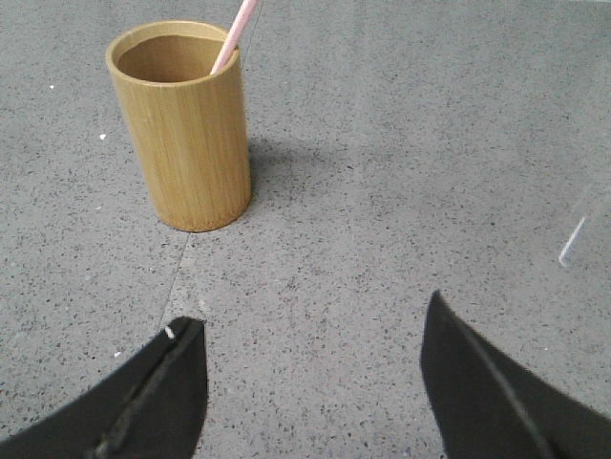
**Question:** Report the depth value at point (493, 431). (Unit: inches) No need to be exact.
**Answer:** 3 inches, roughly.

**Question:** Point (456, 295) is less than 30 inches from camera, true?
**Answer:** yes

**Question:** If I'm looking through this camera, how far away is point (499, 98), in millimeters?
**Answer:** 493 millimeters.

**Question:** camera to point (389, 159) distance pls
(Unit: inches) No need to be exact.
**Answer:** It's roughly 17 inches from the lens.

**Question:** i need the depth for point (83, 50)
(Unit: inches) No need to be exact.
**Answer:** The depth is 22 inches.

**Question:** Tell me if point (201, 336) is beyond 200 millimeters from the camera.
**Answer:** no

